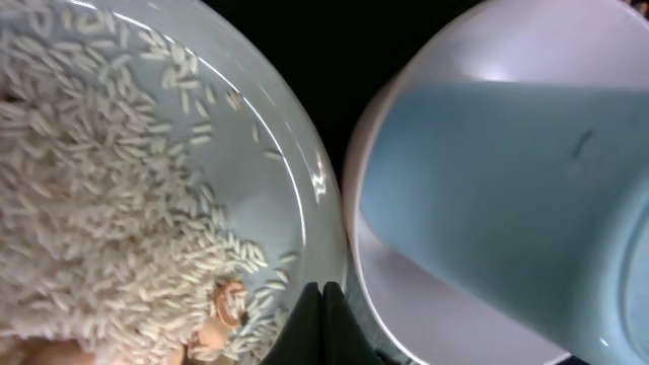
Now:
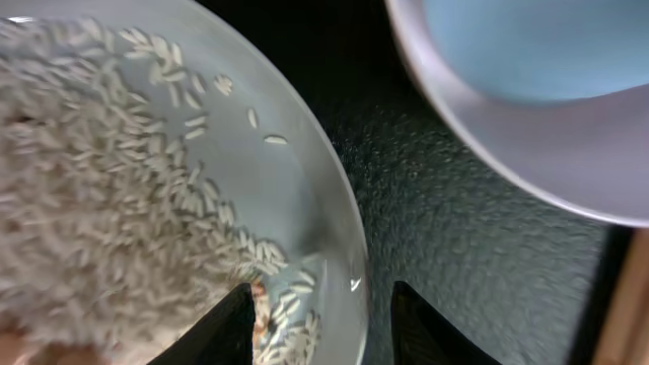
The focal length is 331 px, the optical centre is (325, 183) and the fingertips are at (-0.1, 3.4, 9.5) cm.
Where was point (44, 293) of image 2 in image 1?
[21, 286]
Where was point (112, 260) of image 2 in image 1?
[102, 254]
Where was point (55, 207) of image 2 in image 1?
[45, 197]
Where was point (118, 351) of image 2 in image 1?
[104, 345]
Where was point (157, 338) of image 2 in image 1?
[145, 331]
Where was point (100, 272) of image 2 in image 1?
[89, 266]
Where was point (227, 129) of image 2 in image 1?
[231, 139]
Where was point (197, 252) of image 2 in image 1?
[188, 251]
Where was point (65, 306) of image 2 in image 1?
[48, 300]
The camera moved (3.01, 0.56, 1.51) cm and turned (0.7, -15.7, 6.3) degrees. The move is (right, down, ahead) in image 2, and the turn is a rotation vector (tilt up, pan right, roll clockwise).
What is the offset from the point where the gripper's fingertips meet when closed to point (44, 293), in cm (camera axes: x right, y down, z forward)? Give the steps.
In image 1: (21, 286)
Lens distortion: small
Without the rotation = (21, 286) rotated by (-0.7, 15.7, -6.3) degrees = (167, 295)
Disparity in x = 167 − 44 = 123 px
Pixels from centre = 167 − 325 = -158 px
Depth = (focal length × move right − pixels from centre × move ahead) / disparity = (331 × 3.01 − (-158) × 1.51) / 123 = (996.31 − (-238.58)) / 123 = 1234.89 / 123 = 10.0 cm
Right of the camera = (x − centre x) × depth / focal length = (44 − 325) × 10.0 / 331 = -8.5 cm
Down from the camera = (y − centre y) × depth / focal length = (293 − 183) × 10.0 / 331 = 3.3 cm
Offset = (right, down, depth) − fingertips = (-8.5, 3.3, 10.0) − (-0.1, 3.4, 9.5) = (-8.4, -0.1, 0.5) cm
Between the fingers? no
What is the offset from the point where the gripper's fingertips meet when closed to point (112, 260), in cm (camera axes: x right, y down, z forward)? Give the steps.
In image 1: (102, 254)
Lens distortion: small
Without the rotation = (102, 254) rotated by (-0.7, 15.7, -6.3) degrees = (223, 266)
Disparity in x = 223 − 112 = 111 px
Pixels from centre = 223 − 325 = -102 px
Depth = (focal length × move right − pixels from centre × move ahead) / disparity = (331 × 3.01 − (-102) × 1.51) / 111 = (996.31 − (-154.02)) / 111 = 1150.33 / 111 = 10.4 cm
Right of the camera = (x − centre x) × depth / focal length = (112 − 325) × 10.4 / 331 = -6.7 cm
Down from the camera = (y − centre y) × depth / focal length = (260 − 183) × 10.4 / 331 = 2.4 cm
Offset = (right, down, depth) − fingertips = (-6.7, 2.4, 10.4) − (-0.1, 3.4, 9.5) = (-6.6, -1.0, 0.9) cm
Between the fingers? no
